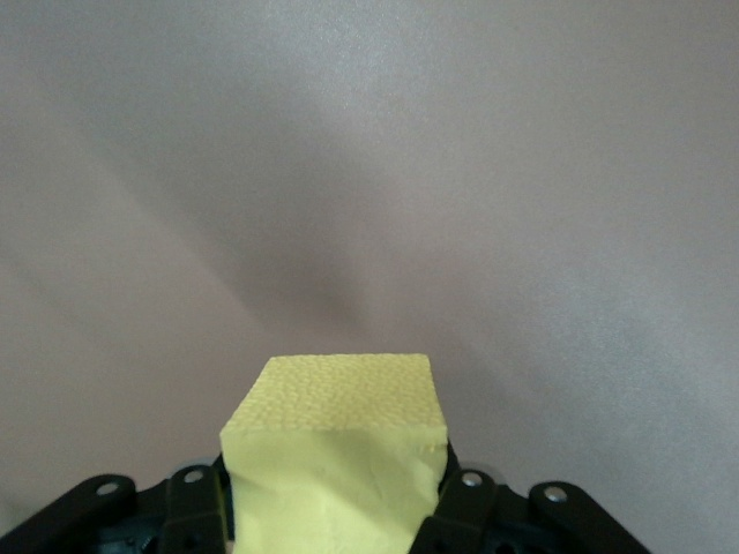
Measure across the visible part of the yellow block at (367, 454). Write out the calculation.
True span ≈ 5.9 cm
Edge pixels: (223, 454), (446, 454)
Apparent span = 446 − 223 = 223 px
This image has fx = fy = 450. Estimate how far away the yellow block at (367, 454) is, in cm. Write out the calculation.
Distance = focal length × true span ÷ apparent span = 450 × 5.9 ÷ 223 = 11.9 cm
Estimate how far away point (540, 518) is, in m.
0.10
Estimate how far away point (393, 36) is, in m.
0.23
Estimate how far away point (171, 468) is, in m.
0.32
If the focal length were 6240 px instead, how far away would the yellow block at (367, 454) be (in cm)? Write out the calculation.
Distance = focal length × true span ÷ apparent span = 6240 × 5.9 ÷ 223 = 165.1 cm
